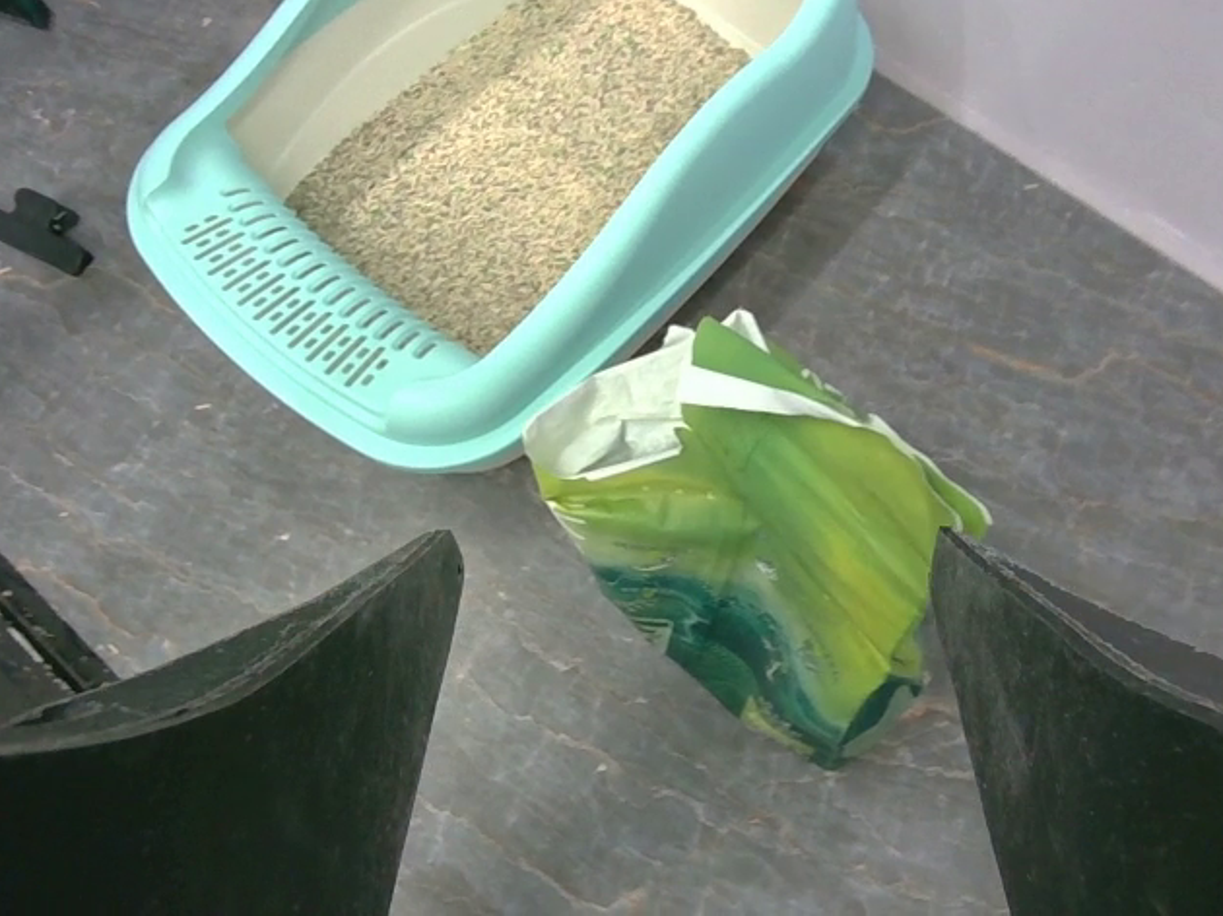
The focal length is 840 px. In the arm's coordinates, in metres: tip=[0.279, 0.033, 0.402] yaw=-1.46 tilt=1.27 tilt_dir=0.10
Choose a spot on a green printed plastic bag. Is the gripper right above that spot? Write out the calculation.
Green printed plastic bag: pixel (752, 509)
Spot straight below the gripper: (670, 720)
Gap right in the picture ≈ 0.029 m
Gap up in the picture ≈ 0.062 m
Picture right, in the arm's axes = (cos(yaw), sin(yaw)) = (cos(-1.46), sin(-1.46)) = (0.111, -0.994)
Picture up, in the arm's axes = (-sin(yaw), cos(yaw)) = (0.994, 0.111)
Move = gap right × picture right + gap up × picture up = 0.029 × (0.111, -0.994) + 0.062 × (0.994, 0.111) = (0.065, -0.022) m
Goal = tip + move = (0.279, 0.033) + (0.065, -0.022) = (0.344, 0.011) m
Distance to move = √(0.065² + (-0.022)²) = 0.069 m
Lined up (within 0.02 m)? 0.069 ≥ 0.02, so no
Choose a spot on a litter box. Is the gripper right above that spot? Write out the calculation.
Litter box: pixel (431, 406)
Spot straight below the gripper: (670, 720)
Gap right in the picture ≈ -0.131 m
Gap up in the picture ≈ 0.154 m
Picture right, in the arm's axes = (cos(yaw), sin(yaw)) = (cos(-1.46), sin(-1.46)) = (0.111, -0.994)
Picture up, in the arm's axes = (-sin(yaw), cos(yaw)) = (0.994, 0.111)
Move = gap right × picture right + gap up × picture up = -0.131 × (0.111, -0.994) + 0.154 × (0.994, 0.111) = (0.139, 0.147) m
Goal = tip + move = (0.279, 0.033) + (0.139, 0.147) = (0.418, 0.180) m
Distance to move = √(0.139² + 0.147²) = 0.202 m
Lined up (within 0.02 m)? 0.202 ≥ 0.02, so no
